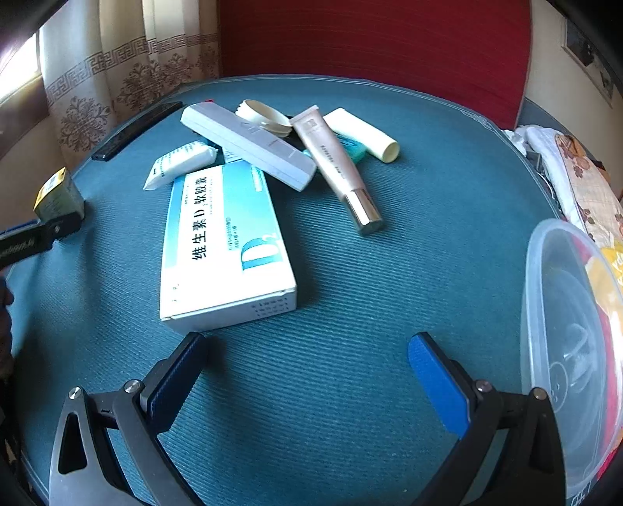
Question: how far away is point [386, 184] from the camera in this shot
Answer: 17.3 centimetres

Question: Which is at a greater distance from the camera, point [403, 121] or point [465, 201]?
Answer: point [403, 121]

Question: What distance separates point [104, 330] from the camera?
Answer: 10.6 centimetres

